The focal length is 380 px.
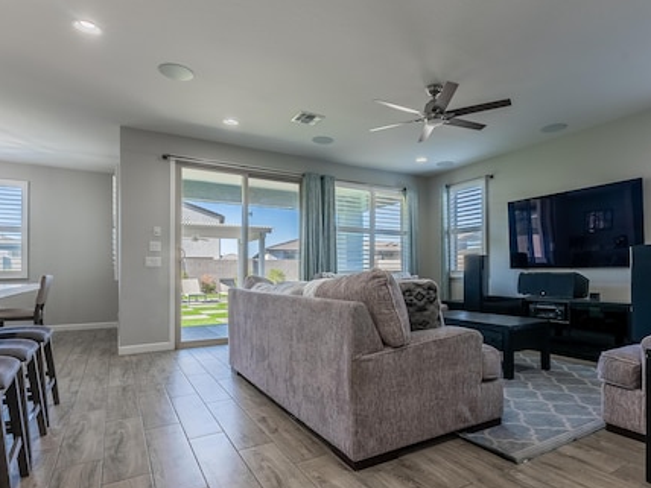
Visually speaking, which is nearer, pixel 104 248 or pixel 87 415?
pixel 87 415

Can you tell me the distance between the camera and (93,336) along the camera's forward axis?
6076mm

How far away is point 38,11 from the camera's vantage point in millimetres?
2792

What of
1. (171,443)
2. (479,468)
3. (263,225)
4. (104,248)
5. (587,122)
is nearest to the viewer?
(479,468)

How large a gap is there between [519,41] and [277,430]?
3.25 metres

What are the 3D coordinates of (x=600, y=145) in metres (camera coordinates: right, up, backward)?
(3.35, 1.19, -4.41)

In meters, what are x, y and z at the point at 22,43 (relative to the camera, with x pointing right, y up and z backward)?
(-2.22, 1.47, -3.19)

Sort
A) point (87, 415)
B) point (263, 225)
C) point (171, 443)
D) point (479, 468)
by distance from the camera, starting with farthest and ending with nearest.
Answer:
point (263, 225), point (87, 415), point (171, 443), point (479, 468)

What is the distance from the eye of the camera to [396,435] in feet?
6.18

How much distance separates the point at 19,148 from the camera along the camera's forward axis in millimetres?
5890

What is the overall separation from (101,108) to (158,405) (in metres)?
3.24

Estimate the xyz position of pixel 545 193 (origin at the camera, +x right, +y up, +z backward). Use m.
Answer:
(3.03, 0.67, -5.00)

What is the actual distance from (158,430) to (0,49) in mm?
3129

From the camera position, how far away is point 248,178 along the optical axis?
570cm

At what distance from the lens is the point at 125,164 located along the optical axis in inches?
195

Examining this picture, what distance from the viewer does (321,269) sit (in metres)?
5.85

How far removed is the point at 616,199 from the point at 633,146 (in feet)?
2.04

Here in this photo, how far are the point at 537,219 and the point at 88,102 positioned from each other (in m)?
5.41

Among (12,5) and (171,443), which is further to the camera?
(12,5)

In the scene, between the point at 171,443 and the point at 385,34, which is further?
the point at 385,34

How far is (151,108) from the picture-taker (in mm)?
4377

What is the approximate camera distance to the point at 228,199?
5.57 m

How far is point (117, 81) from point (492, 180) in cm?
494
